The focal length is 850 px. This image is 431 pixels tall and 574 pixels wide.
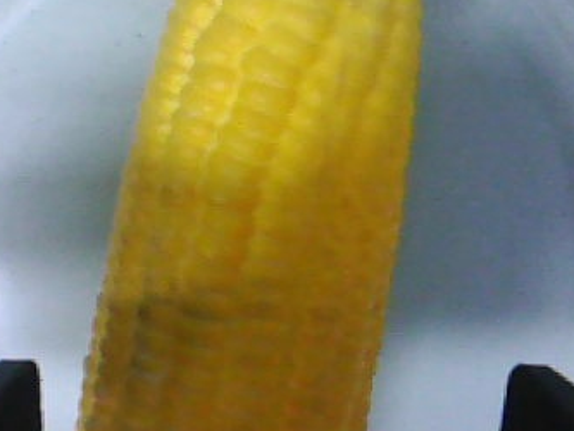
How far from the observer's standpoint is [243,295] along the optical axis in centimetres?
12.1

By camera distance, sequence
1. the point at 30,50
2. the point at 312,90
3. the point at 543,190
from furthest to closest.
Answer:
the point at 543,190, the point at 30,50, the point at 312,90

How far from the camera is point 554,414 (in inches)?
4.02

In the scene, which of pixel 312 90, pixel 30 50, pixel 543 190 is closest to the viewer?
pixel 312 90

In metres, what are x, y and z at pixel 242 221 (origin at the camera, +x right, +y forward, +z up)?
(-0.006, 0.119, -0.001)

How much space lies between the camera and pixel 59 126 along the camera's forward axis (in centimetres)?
15.9

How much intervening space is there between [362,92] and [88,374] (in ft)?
0.193

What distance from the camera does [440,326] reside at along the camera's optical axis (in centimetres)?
18.2

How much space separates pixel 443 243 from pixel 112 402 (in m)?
0.082

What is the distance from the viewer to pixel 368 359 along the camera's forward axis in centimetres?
13.4

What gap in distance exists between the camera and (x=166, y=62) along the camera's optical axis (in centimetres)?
12.5

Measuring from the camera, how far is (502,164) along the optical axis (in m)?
0.176

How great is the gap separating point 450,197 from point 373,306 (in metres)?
0.052

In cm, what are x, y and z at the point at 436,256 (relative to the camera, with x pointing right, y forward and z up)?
(3.1, 17.8, -0.8)

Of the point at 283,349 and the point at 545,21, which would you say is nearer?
the point at 283,349

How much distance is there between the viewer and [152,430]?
0.123 meters

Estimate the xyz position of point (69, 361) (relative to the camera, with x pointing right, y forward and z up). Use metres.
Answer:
(-0.043, 0.167, -0.029)

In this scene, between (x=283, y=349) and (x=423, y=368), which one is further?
(x=423, y=368)

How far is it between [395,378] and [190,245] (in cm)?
7.9

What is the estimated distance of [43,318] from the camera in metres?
0.165

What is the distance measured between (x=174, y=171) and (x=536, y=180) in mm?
89

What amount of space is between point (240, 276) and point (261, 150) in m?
0.018
